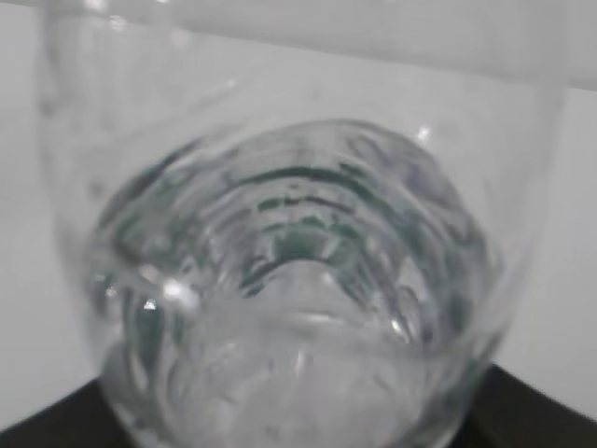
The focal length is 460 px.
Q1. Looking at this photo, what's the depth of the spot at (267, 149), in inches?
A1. about 12.9 in

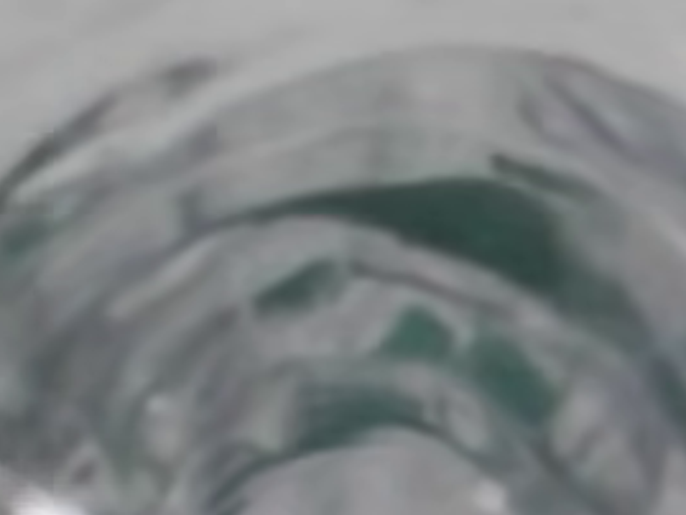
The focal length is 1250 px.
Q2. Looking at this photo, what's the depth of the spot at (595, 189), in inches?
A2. about 12.2 in

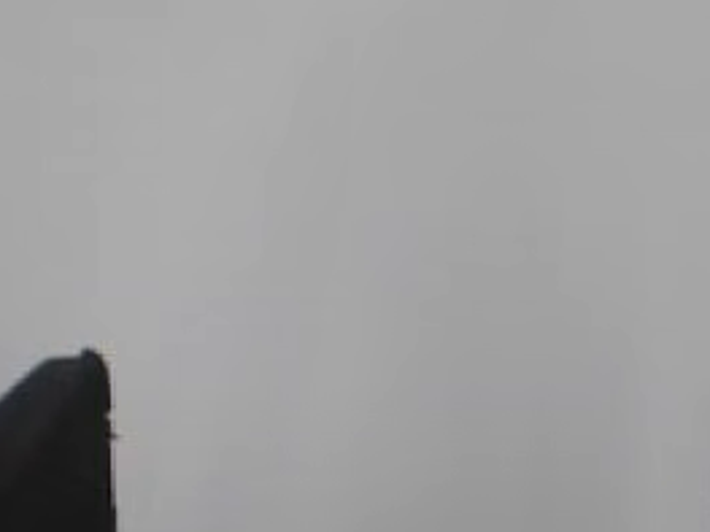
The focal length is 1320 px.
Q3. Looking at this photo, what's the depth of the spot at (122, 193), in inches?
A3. about 15.2 in

